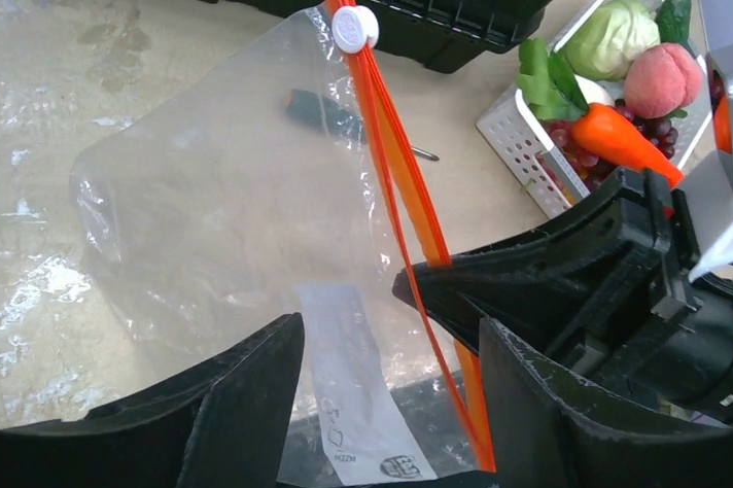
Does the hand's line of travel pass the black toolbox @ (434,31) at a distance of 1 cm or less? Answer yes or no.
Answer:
No
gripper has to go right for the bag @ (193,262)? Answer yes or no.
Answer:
No
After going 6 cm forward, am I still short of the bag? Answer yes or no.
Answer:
Yes
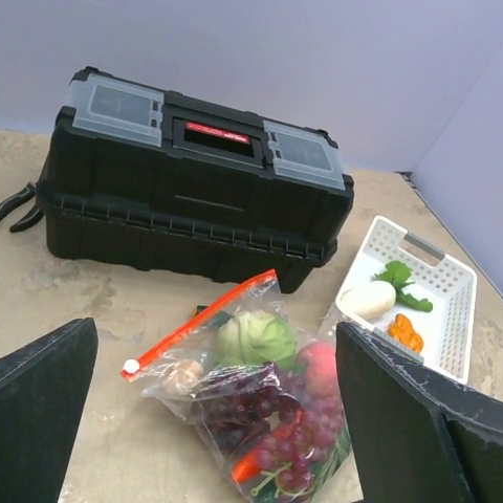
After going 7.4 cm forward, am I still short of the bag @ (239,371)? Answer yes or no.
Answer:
Yes
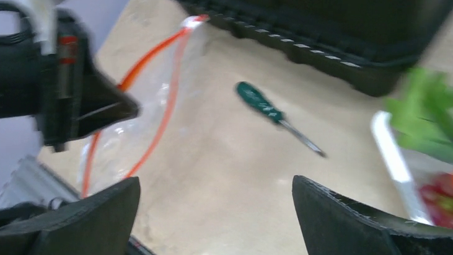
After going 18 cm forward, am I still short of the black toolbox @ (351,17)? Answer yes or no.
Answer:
No
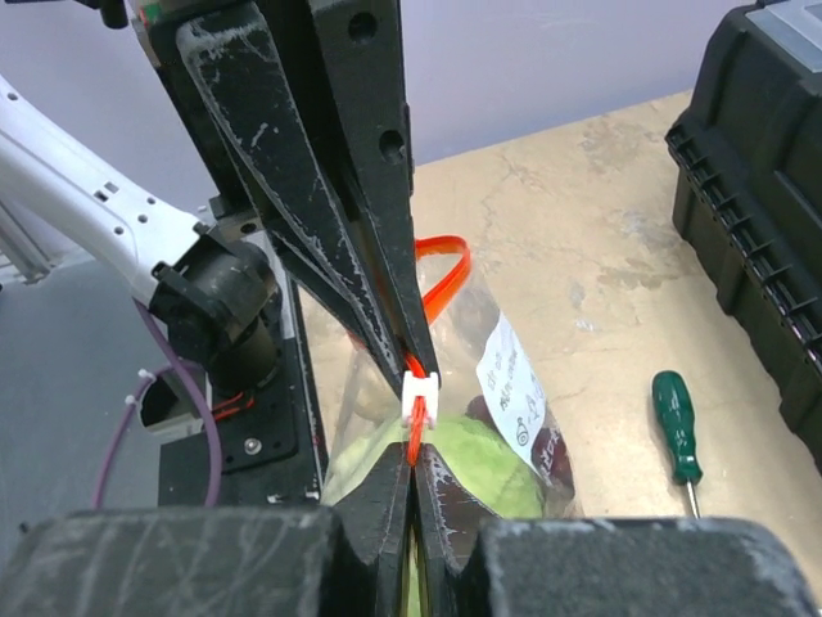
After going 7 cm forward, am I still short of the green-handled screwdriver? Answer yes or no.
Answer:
Yes
